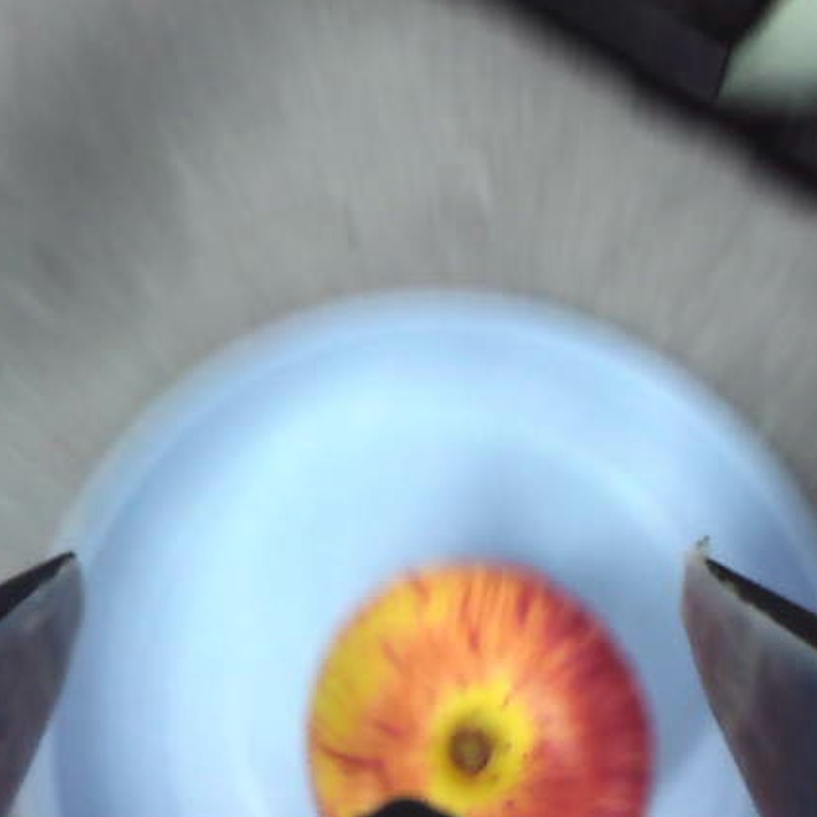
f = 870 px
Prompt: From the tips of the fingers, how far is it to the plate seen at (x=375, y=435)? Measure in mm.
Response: Approximately 117 millimetres.

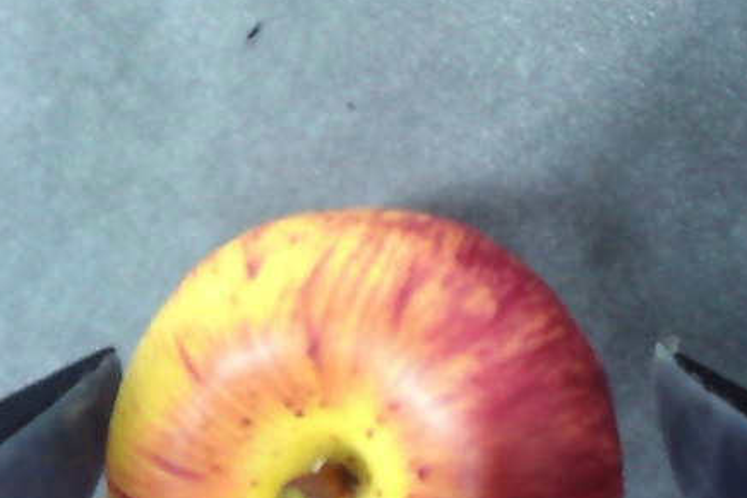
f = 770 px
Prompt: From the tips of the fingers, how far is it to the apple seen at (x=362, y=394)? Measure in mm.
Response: Approximately 45 millimetres.

